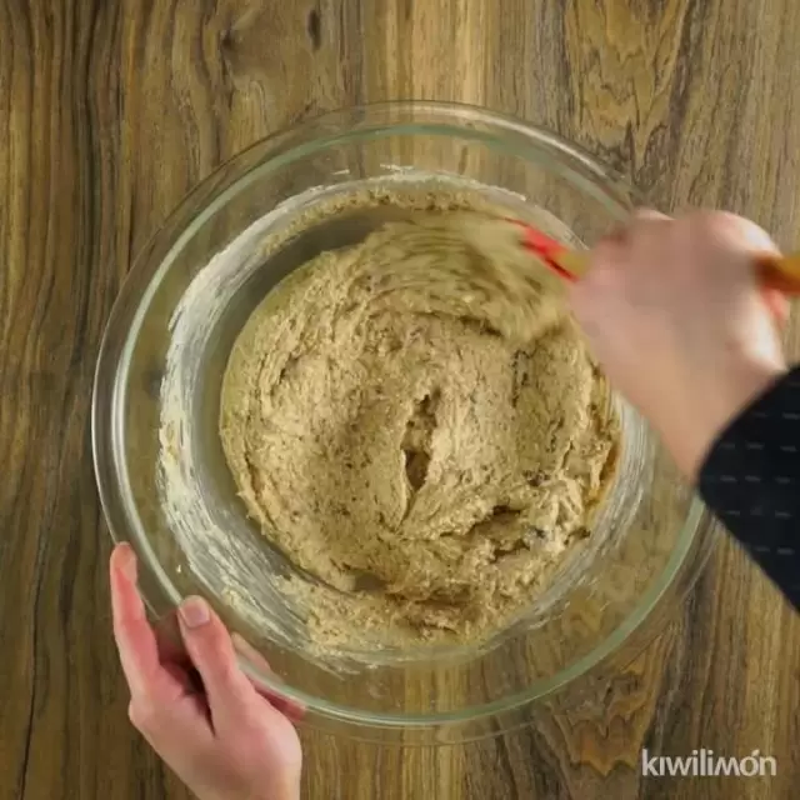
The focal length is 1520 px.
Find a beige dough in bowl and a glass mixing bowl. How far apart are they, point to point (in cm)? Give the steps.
Beige dough in bowl: at (419, 431), depth ≈ 70.9 cm
Glass mixing bowl: at (198, 483), depth ≈ 69.6 cm
Difference across the image ≈ 10.4 cm
Depth difference = 70.9 − 69.6 = 1.3 cm
Distance = √(difference across the image² + depth difference²) = √(10.4² + 1.3²) = 10.5 cm
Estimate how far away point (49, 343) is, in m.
0.705
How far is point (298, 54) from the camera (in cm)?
71.0
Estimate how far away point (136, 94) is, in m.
0.706
